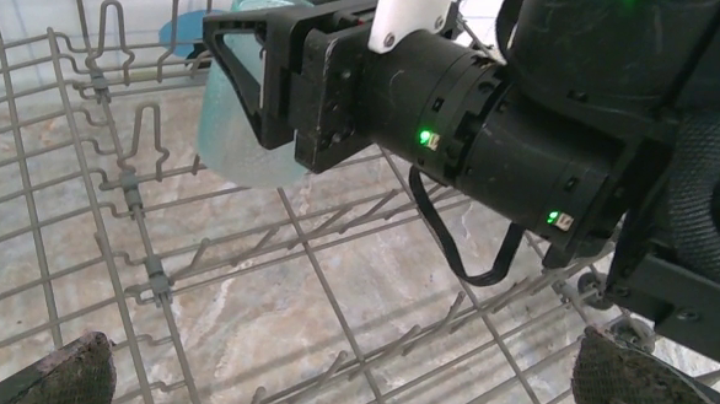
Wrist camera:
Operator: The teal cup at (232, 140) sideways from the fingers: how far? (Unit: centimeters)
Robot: Should be 6.9 cm to the left.
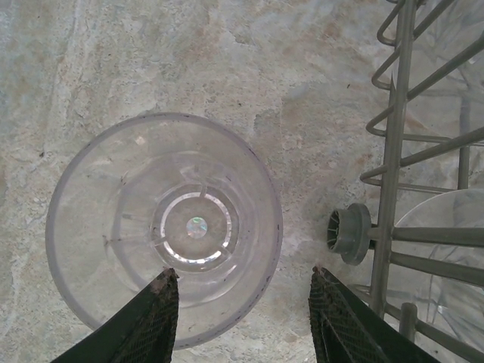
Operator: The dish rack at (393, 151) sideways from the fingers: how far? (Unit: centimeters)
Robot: Should be 6.3 cm to the right.
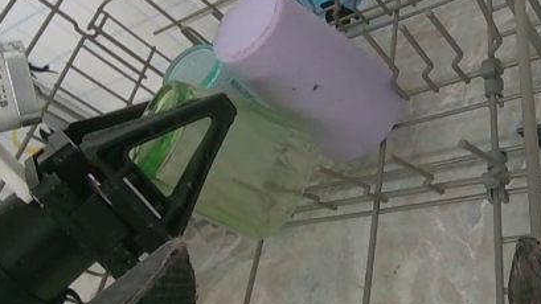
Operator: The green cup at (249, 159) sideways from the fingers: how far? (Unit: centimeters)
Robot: Should be 6.2 cm to the left.
